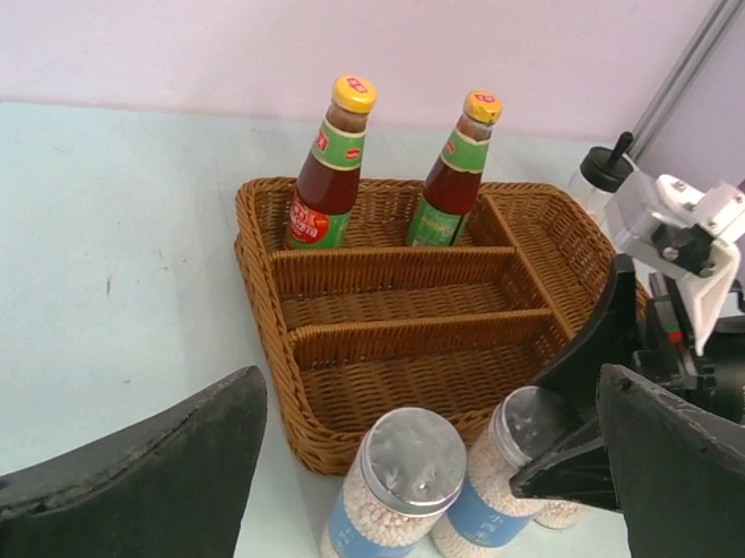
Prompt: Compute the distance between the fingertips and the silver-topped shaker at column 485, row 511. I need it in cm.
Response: Close to 23.8 cm.

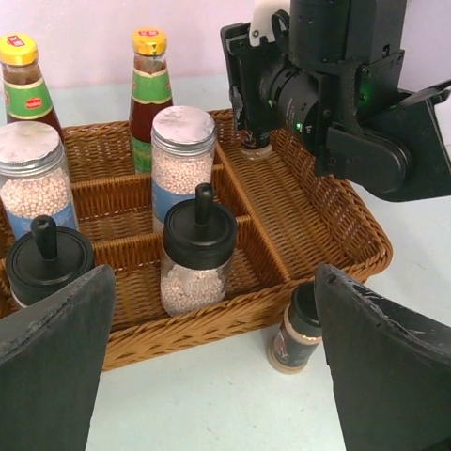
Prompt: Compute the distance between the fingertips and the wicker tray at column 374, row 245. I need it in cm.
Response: Close to 32.1 cm.

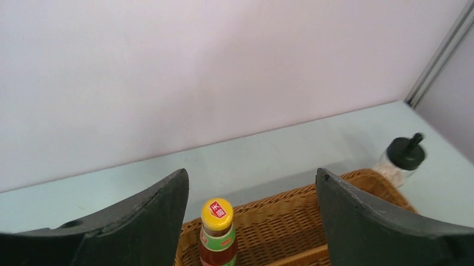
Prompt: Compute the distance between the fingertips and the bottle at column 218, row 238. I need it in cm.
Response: Close to 16.5 cm.

